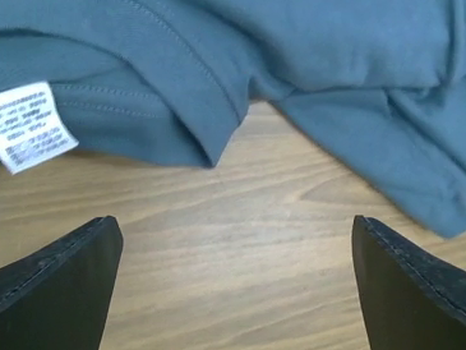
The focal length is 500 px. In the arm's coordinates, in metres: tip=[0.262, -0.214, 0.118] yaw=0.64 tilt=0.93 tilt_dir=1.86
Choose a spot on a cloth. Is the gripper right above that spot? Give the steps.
Cloth: pixel (392, 0)
Going straight down, the gripper lands at: (154, 199)
Error right in the picture ≈ 0.105 m
Error up in the picture ≈ 0.094 m
Picture right, in the arm's axes = (cos(yaw), sin(yaw)) = (cos(0.64), sin(0.64)) = (0.802, 0.597)
Picture up, in the arm's axes = (-sin(yaw), cos(yaw)) = (-0.597, 0.802)
Move = error right × picture right + error up × picture up = 0.105 × (0.802, 0.597) + 0.094 × (-0.597, 0.802) = (0.028, 0.138) m
Goal = tip + move = (0.262, -0.214) + (0.028, 0.138) = (0.290, -0.076) m
Distance to move = √(0.028² + 0.138²) = 0.141 m
Lined up (within 0.02 m)? 0.141 ≥ 0.02, so no
